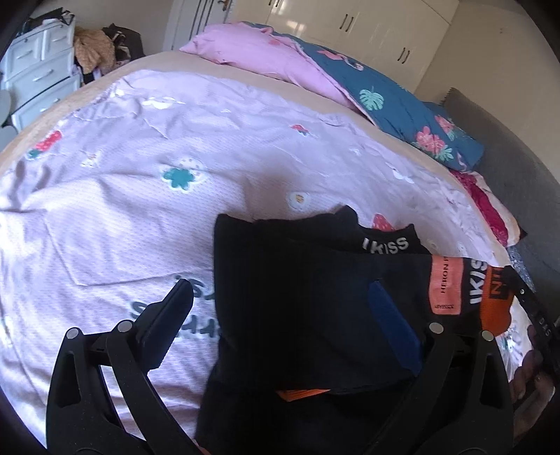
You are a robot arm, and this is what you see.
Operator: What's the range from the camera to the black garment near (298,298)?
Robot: Looks like 18.0 cm.
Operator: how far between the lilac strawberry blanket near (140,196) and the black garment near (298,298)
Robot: 18.8 cm or so.
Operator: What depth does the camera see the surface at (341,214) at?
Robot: 27.0 cm, roughly.
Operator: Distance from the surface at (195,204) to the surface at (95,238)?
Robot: Just about 11.8 cm.
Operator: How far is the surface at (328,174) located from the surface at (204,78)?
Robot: It's about 34.4 cm.
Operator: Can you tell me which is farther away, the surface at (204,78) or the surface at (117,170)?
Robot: The surface at (204,78) is further away.
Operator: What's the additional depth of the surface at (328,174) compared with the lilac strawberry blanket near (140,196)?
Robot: by 16.8 cm
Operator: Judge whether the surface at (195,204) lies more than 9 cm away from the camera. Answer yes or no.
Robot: Yes
